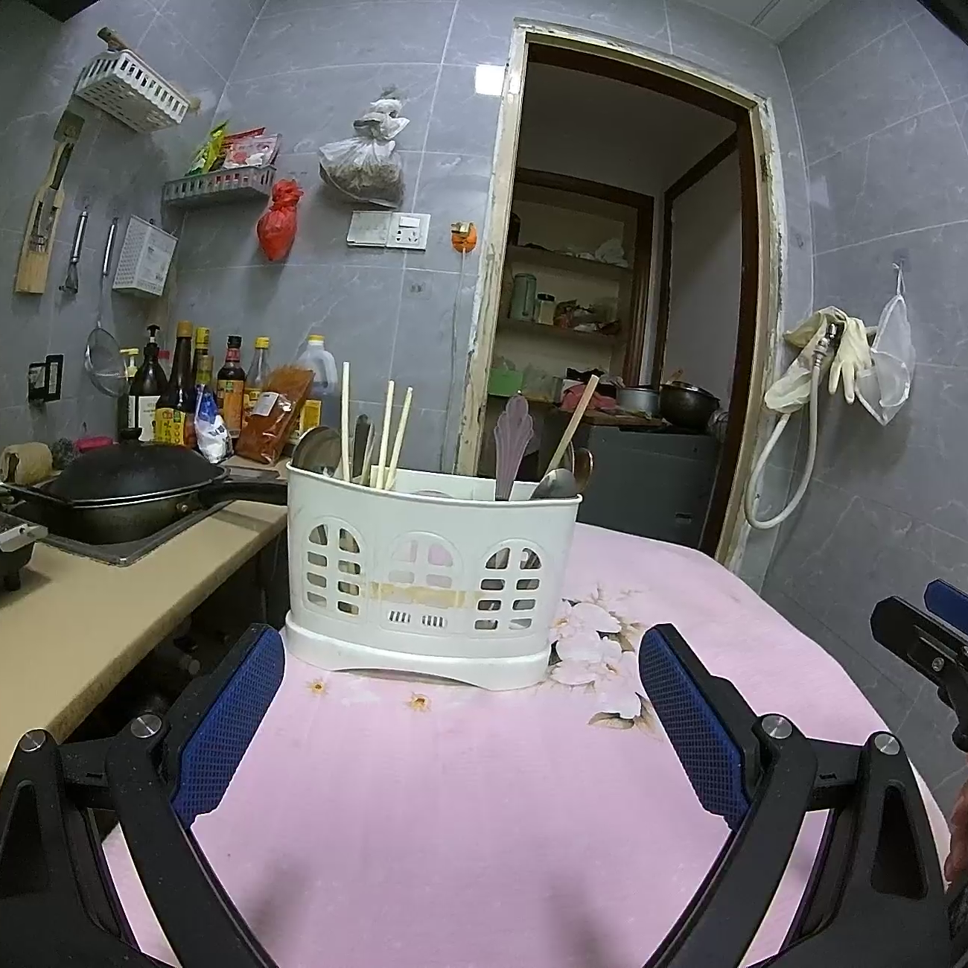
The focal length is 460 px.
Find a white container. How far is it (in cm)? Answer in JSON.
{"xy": [402, 579], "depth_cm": 26.3}
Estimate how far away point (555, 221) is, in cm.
200.4
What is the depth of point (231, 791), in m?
0.16
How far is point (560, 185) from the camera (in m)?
1.85
